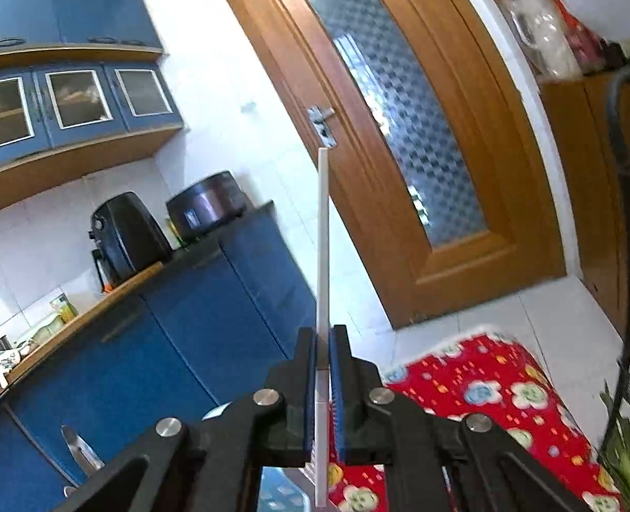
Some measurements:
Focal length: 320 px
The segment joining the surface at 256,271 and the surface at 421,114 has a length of 865 millimeters.
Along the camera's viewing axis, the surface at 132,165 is 1368 millimeters out.
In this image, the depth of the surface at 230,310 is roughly 1011 millimeters.
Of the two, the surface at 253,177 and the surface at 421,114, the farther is the surface at 253,177.
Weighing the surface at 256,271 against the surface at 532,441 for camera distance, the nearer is the surface at 532,441.
